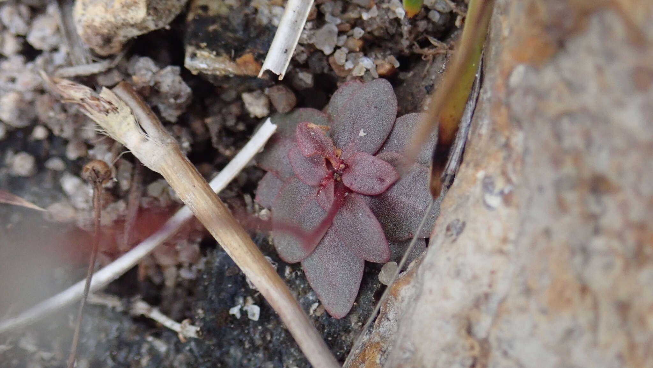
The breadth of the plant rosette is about 0.7 in.
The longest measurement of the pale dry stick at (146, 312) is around 0.5 in.
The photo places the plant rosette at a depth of 2.7 in.
